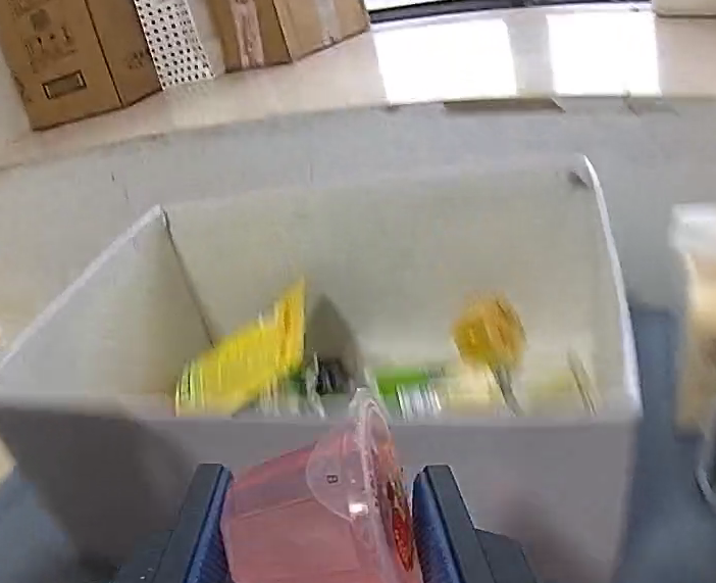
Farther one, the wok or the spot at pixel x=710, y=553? I can't spot any wok.
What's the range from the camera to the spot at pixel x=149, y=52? 33.9 inches.
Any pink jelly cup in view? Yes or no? Yes.
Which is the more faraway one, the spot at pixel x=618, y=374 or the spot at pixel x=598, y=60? The spot at pixel x=598, y=60.
